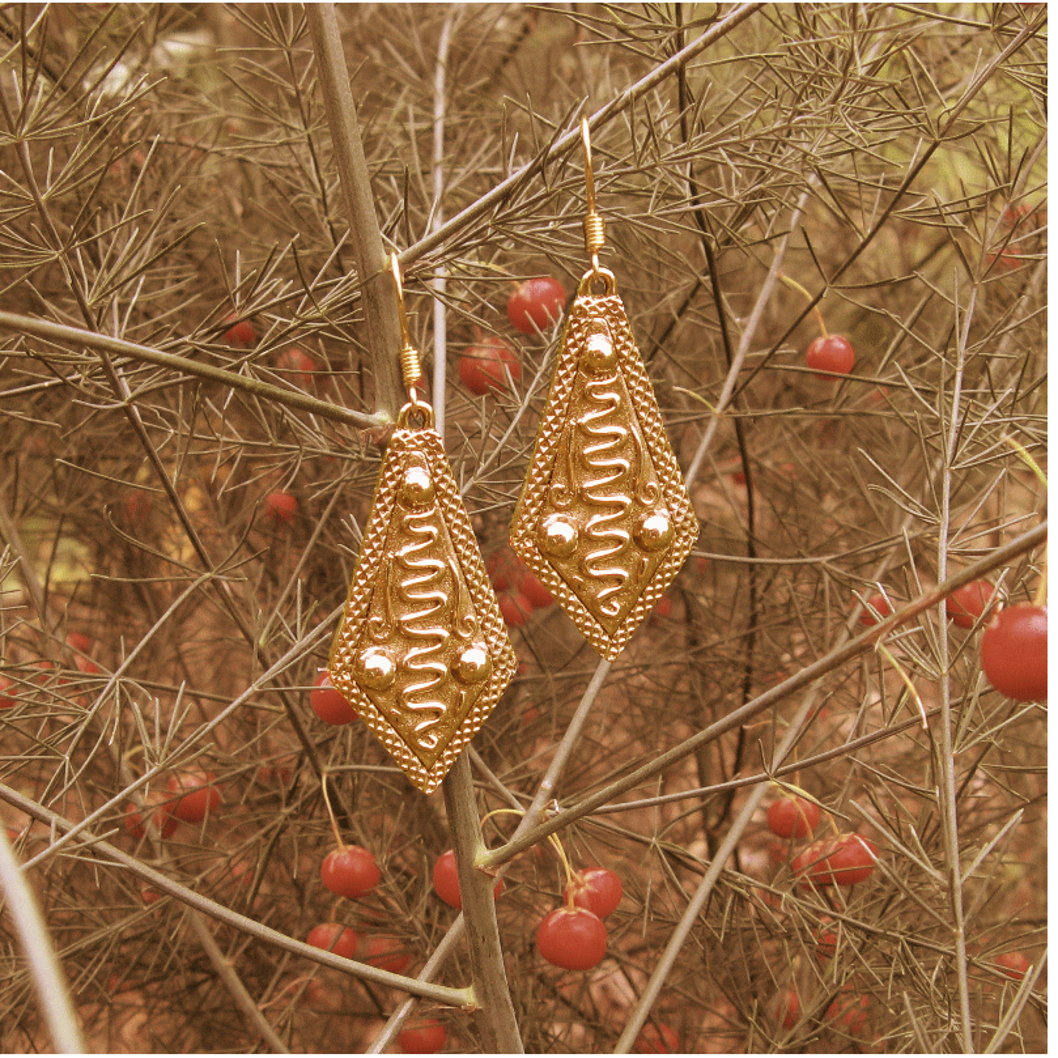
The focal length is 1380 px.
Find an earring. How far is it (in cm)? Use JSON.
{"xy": [602, 468], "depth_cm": 15.8}
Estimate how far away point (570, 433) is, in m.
0.158
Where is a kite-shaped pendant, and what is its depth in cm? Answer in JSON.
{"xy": [420, 612], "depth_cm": 15.4}
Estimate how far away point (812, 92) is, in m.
0.209
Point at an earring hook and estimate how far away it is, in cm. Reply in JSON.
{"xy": [591, 219], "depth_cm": 15.4}
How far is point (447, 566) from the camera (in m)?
0.154
